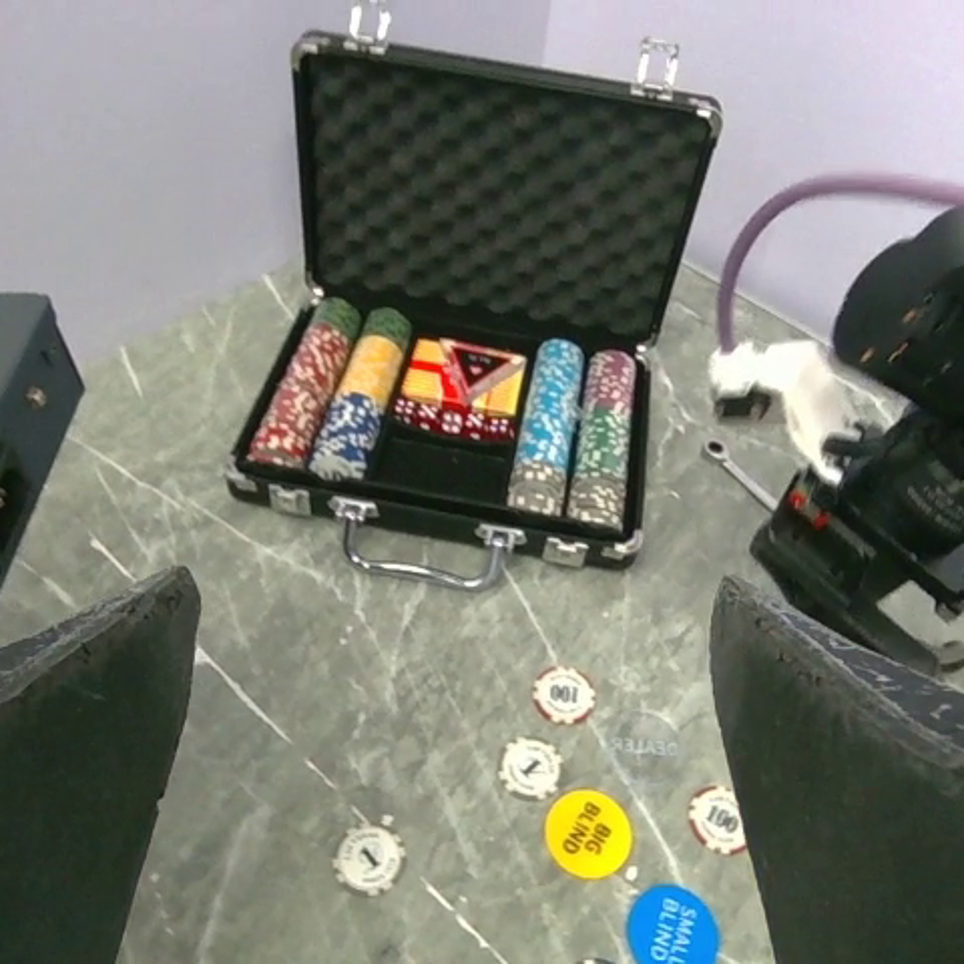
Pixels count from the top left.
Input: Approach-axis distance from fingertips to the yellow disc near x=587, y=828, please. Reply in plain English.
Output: Depth-wise, along the approach, the yellow disc near x=587, y=828 lies in front of the fingers by 8.4 centimeters.
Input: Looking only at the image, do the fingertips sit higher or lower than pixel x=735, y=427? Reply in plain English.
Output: The fingertips are lower in the image.
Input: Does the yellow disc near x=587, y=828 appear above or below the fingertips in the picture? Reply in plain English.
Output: The yellow disc near x=587, y=828 appears below the fingertips in the picture.
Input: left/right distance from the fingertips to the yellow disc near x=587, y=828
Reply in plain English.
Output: For the fingers to line up with the yellow disc near x=587, y=828, the hand should shift 6.3 centimeters right.
